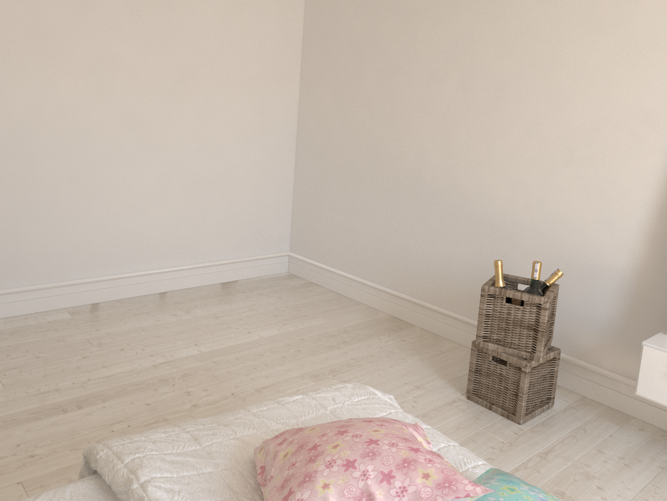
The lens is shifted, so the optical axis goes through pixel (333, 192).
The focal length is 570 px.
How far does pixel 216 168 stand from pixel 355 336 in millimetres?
1466

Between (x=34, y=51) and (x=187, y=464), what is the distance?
263 centimetres

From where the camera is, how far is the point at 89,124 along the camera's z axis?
10.7 ft

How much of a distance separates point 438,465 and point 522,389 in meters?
1.60

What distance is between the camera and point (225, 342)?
117 inches

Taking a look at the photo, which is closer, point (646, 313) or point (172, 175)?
point (646, 313)

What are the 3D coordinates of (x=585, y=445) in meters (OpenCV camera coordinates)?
(0.98, 0.99, 2.24)

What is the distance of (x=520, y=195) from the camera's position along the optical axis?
288 centimetres

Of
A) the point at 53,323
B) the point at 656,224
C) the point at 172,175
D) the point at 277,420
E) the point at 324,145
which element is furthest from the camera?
the point at 324,145

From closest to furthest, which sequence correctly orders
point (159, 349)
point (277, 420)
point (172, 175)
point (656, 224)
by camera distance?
point (277, 420) → point (656, 224) → point (159, 349) → point (172, 175)

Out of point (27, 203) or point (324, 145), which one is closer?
point (27, 203)

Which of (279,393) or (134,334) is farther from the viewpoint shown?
(134,334)

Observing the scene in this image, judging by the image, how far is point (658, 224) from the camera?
241cm

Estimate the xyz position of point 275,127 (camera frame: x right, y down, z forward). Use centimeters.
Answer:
(-41, -46, 409)

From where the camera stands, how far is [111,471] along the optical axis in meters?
1.07

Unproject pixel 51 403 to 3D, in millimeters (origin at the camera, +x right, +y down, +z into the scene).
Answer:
(-1118, 834, 2275)

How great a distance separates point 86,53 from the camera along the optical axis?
10.4 feet

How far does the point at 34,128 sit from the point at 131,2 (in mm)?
895

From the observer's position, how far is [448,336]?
3.23 meters

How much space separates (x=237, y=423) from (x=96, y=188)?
7.93 feet

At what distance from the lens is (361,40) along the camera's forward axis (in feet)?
12.1

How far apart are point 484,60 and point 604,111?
691 millimetres

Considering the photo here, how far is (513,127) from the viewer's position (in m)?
2.90
